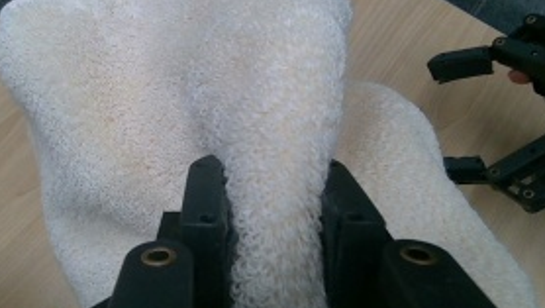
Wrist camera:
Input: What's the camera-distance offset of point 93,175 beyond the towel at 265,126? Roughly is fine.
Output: 21 millimeters.
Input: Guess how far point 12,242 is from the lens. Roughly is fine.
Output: 286 millimeters.
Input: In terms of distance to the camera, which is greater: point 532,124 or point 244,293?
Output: Point 532,124.
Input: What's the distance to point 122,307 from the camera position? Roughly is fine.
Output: 58 millimeters.
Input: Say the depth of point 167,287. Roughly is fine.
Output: 62 millimeters.
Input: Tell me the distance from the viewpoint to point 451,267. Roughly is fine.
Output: 72 millimeters.
